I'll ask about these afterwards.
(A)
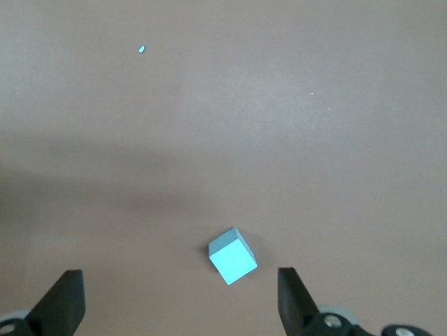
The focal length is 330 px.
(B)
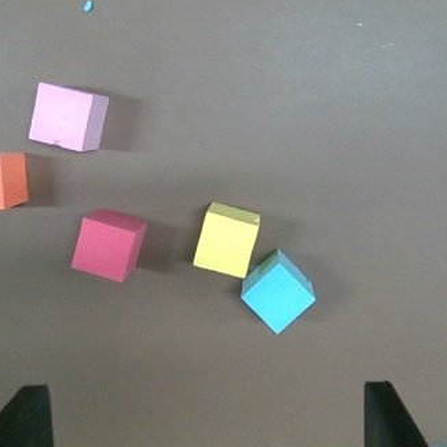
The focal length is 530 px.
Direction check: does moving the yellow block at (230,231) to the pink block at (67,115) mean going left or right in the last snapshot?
left

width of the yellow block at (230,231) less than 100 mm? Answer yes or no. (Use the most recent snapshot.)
yes

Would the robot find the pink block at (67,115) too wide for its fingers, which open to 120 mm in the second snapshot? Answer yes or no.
no

